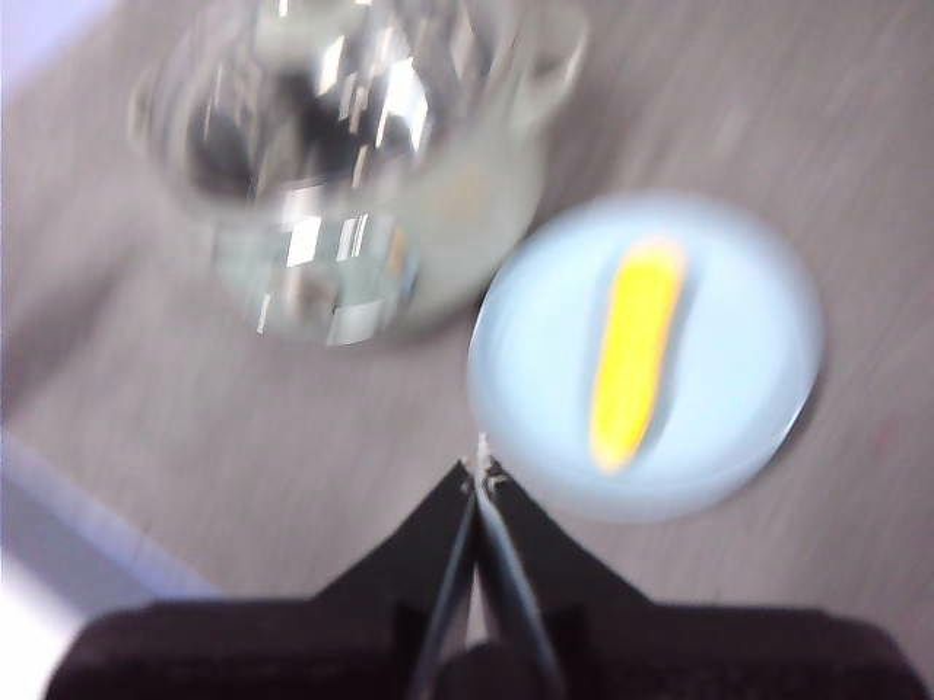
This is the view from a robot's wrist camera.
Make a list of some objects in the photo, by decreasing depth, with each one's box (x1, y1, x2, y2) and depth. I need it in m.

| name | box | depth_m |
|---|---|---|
| light blue plate | [468, 194, 823, 521] | 0.403 |
| yellow toy corn | [590, 238, 686, 474] | 0.401 |
| shiny metal pot | [130, 0, 587, 344] | 0.391 |

